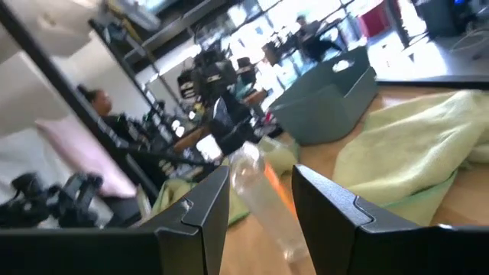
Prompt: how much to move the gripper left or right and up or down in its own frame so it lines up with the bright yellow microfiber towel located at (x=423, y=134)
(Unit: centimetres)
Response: 22.6 cm to the right and 5.5 cm down

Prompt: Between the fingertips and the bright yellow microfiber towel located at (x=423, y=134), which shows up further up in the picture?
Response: the bright yellow microfiber towel located at (x=423, y=134)

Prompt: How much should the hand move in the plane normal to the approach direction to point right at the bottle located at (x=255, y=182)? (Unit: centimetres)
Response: 0.3 cm to the right and 9.3 cm down

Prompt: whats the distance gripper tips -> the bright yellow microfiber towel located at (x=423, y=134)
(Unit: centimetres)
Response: 31.1 cm

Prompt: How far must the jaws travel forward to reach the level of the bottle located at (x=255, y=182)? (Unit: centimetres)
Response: 15.2 cm

